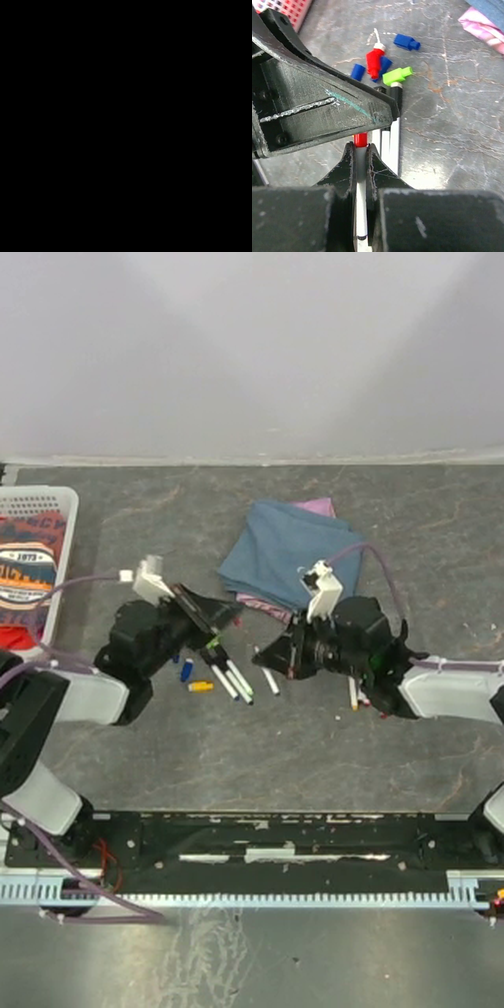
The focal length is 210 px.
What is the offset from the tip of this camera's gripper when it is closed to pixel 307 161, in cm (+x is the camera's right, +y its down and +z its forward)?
(-10.3, 4.0, 17.8)

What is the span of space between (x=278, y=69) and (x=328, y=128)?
4.8 centimetres

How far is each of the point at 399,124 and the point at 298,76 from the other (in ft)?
0.454

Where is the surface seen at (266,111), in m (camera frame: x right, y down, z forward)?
(-0.070, -0.009, 0.124)

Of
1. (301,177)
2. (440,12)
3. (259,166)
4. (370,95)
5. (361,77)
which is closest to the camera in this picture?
(370,95)

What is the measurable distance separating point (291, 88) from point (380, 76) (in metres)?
0.154

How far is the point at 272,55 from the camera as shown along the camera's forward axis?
0.368 feet

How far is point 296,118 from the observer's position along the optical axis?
0.128 m

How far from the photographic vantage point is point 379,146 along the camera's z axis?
245 millimetres

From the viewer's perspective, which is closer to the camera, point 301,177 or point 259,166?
point 301,177

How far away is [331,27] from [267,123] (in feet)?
0.930

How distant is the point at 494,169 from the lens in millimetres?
180

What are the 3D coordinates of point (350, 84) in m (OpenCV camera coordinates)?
(-0.016, -0.024, 0.120)

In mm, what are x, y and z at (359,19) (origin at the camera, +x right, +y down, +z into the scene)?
(-28, -162, 310)

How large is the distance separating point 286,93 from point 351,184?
8.1cm

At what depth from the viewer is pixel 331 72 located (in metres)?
0.134

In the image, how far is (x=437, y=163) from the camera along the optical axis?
0.683 ft

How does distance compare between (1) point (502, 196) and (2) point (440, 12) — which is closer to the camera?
(1) point (502, 196)

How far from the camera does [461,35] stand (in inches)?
8.49

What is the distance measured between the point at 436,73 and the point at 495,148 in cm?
9.6

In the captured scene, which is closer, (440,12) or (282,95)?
(282,95)

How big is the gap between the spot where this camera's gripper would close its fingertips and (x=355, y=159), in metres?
0.037

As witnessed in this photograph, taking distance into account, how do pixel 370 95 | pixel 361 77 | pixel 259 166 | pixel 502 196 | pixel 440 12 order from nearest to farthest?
pixel 370 95 < pixel 502 196 < pixel 440 12 < pixel 361 77 < pixel 259 166

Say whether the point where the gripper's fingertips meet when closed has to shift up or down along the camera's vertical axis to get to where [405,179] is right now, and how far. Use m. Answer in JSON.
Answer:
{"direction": "down", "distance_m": 0.041}

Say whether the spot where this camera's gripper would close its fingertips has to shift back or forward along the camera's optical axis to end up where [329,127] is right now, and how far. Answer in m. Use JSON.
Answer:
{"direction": "back", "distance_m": 0.024}

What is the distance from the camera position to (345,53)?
12.47 inches

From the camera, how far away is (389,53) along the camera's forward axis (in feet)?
0.873
